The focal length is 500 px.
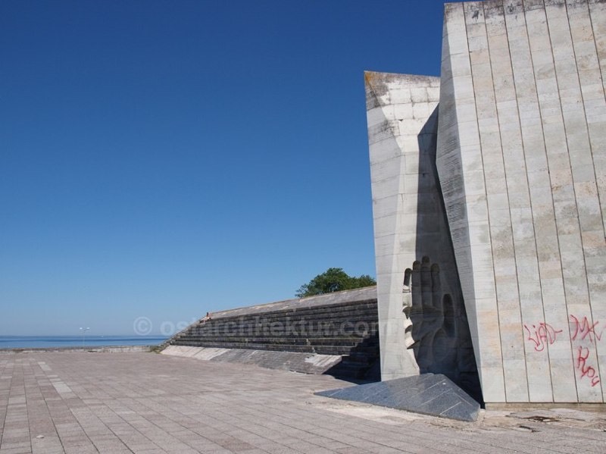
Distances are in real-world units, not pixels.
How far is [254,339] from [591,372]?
73.3 ft

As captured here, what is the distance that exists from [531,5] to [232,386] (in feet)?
44.7

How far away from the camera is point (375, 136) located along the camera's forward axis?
15.2 metres

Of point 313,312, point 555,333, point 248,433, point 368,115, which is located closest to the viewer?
point 248,433

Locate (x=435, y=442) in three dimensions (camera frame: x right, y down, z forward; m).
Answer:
(2.06, 3.34, 7.74)

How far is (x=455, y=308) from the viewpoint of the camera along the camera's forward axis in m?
13.4

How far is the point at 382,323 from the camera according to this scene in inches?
563

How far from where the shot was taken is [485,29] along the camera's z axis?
12398 mm

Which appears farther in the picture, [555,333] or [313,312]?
[313,312]

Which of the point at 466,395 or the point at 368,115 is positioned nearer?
the point at 466,395

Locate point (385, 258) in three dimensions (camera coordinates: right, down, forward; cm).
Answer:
(237, 89, 1438)

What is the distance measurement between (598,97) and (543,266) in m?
4.08

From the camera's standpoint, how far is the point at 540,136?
1152 cm

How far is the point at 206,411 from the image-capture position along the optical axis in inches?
433

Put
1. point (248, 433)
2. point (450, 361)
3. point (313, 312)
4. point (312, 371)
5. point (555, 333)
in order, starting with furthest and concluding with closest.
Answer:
1. point (313, 312)
2. point (312, 371)
3. point (450, 361)
4. point (555, 333)
5. point (248, 433)

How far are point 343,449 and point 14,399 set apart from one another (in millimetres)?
10263

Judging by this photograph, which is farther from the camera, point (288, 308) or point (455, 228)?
point (288, 308)

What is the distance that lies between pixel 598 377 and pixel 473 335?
8.27 ft

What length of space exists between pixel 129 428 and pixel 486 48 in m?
11.6

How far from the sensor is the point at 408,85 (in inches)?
595

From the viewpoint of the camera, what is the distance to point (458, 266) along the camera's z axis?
39.1ft

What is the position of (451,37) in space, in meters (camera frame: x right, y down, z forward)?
(3.74, -4.76, 12.54)

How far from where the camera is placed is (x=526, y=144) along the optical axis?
38.0 ft
